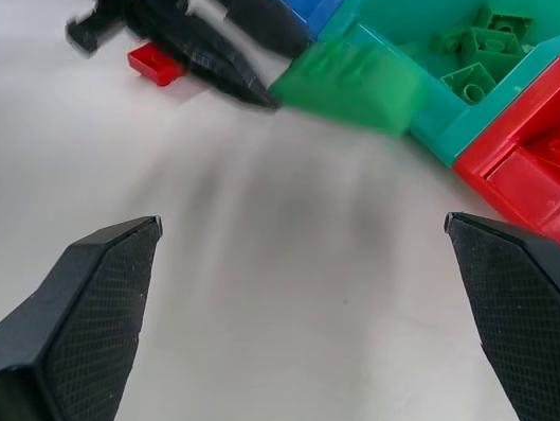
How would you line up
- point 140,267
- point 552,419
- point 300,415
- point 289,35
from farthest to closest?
point 289,35 → point 300,415 → point 140,267 → point 552,419

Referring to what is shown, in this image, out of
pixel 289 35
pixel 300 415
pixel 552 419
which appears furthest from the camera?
pixel 289 35

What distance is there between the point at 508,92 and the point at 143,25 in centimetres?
16.8

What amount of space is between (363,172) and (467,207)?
0.060 m

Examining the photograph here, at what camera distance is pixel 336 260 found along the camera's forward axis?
0.677ft

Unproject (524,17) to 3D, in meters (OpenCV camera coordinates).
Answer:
(0.170, -0.134, 0.279)

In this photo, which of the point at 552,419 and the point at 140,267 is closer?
the point at 552,419

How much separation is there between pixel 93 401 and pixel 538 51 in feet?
0.710

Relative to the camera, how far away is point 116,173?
0.236 metres

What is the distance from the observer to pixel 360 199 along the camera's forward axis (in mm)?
230

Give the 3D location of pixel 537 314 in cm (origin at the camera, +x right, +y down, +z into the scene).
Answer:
(4.3, 1.7, 6.9)

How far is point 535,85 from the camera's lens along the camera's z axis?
185 mm

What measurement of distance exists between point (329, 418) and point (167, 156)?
16.2 cm

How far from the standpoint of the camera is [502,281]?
0.260 ft

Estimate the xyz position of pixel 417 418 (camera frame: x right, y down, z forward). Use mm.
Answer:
(54, 81, 164)

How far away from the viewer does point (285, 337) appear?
18.3 centimetres

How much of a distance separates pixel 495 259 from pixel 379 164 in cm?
16.9

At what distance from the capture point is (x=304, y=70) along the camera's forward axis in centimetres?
17.7

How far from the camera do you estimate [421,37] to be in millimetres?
286

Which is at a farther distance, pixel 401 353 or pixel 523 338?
pixel 401 353

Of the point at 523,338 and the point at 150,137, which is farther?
the point at 150,137

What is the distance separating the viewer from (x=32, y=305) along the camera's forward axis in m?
0.063

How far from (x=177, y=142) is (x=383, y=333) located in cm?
15.8
